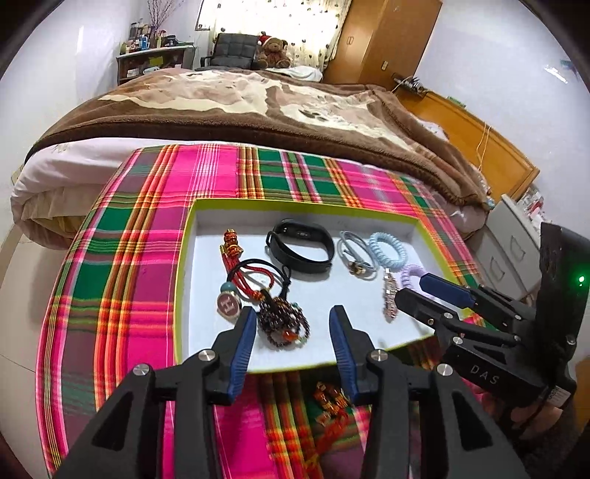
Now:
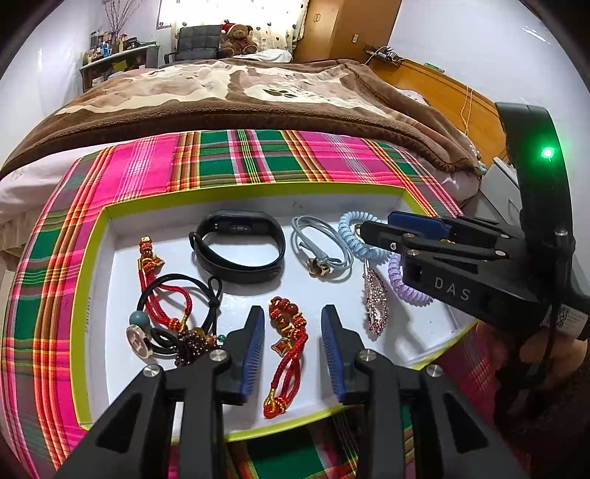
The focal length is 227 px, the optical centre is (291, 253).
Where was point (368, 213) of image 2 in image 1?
[390, 235]
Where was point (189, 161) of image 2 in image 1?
[252, 174]
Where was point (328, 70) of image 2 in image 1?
[357, 95]
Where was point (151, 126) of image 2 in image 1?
[203, 131]
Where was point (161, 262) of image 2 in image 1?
[241, 249]
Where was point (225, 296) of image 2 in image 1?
[292, 279]
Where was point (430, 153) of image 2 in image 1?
[443, 187]
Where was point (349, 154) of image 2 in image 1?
[376, 185]
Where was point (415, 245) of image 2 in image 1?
moved
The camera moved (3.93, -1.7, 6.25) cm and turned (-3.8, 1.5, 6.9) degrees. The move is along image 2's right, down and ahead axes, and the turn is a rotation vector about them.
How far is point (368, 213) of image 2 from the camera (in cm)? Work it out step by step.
In image 1: (390, 235)
Lens distortion: too large to triangulate
Estimated depth ≈ 21.3 cm
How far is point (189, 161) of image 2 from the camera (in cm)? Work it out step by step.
In image 1: (252, 174)
Lens distortion: too large to triangulate
Estimated depth ≈ 22.0 cm
